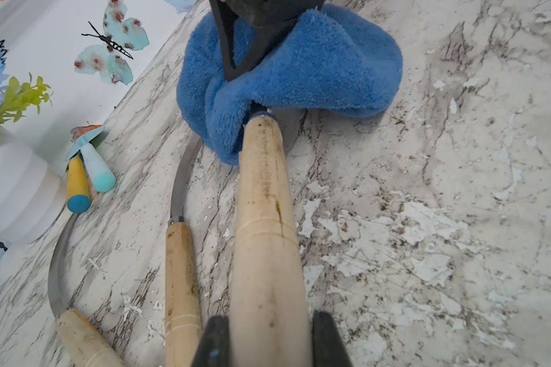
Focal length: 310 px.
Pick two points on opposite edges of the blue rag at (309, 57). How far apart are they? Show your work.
Real span ≈ 15.5 cm
Edges: (178, 105), (384, 31)
Span in pixels = √((384 - 178)² + (105 - 31)²) = 219 px
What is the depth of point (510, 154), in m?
0.17
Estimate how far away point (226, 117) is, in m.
0.21
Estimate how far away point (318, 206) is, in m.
0.22
